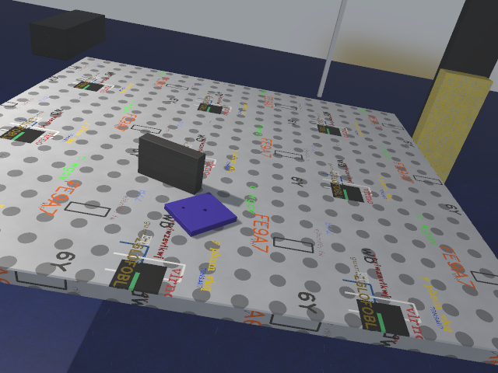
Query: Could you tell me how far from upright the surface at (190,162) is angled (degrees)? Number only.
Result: 0
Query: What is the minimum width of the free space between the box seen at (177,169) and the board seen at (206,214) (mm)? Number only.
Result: 15
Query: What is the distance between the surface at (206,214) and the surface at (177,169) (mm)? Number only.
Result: 111
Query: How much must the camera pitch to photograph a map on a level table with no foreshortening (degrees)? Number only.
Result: 60
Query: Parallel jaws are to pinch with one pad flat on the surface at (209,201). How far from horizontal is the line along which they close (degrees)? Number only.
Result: 90
